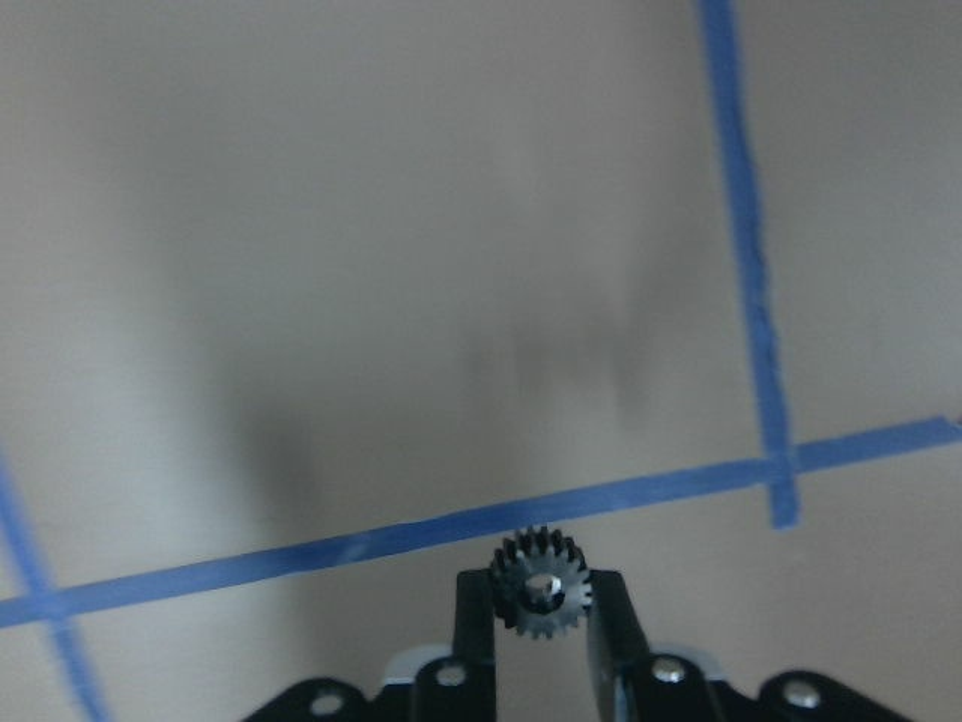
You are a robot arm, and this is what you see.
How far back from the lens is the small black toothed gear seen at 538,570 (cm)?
15 cm

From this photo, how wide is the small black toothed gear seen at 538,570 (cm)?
2 cm

